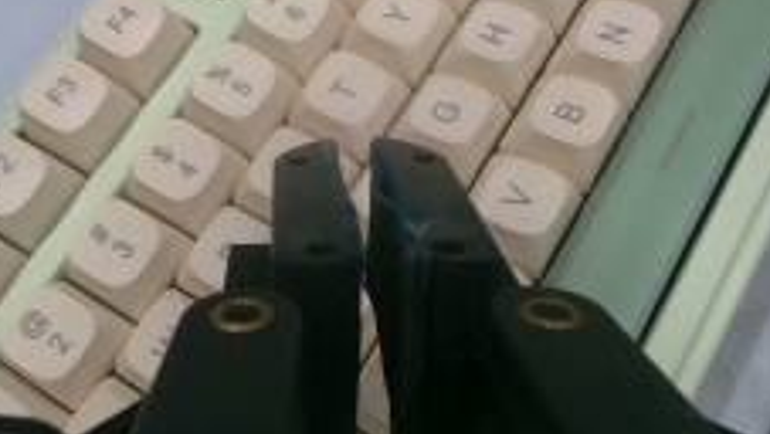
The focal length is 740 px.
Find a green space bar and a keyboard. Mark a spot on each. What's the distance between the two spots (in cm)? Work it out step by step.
Green space bar: pixel (632, 232), depth ≈ 12.1 cm
Keyboard: pixel (578, 15), depth ≈ 14.3 cm
Gap in the image plane ≈ 4.3 cm
Depth gap = 14.3 − 12.1 = 2.2 cm
Straight-line distance = √(gap in the image plane² + depth gap²) = √(4.3² + 2.2²) = 4.8 cm
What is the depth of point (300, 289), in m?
0.08
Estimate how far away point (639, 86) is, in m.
0.13
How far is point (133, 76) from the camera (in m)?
0.14
